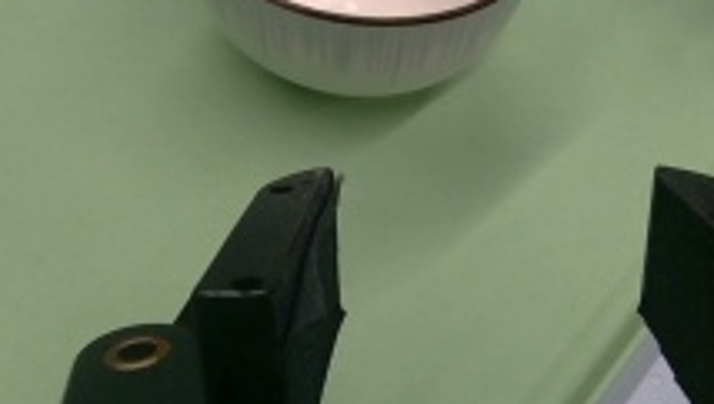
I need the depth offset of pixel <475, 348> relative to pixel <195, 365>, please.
approx. 14.4 cm

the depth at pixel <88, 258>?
approx. 22.2 cm

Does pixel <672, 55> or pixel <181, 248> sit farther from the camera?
pixel <672, 55>

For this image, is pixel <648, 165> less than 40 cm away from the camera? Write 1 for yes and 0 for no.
1

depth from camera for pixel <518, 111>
approx. 26.1 cm

